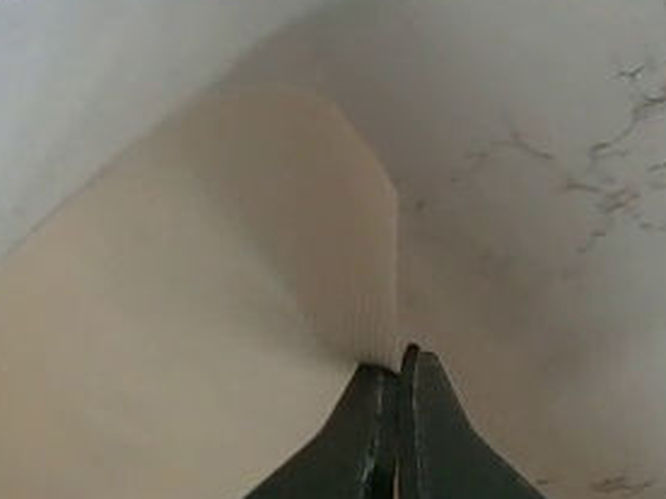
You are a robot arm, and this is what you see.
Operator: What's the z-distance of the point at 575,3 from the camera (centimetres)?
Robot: Its depth is about 23.2 centimetres.
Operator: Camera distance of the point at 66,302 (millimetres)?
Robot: It's about 242 millimetres away.
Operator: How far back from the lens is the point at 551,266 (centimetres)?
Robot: Approximately 25.7 centimetres.
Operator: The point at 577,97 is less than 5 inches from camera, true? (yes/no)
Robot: no
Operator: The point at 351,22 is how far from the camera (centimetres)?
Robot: That's 22.8 centimetres.
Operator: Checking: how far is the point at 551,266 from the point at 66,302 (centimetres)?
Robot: Somewhere around 12.8 centimetres.
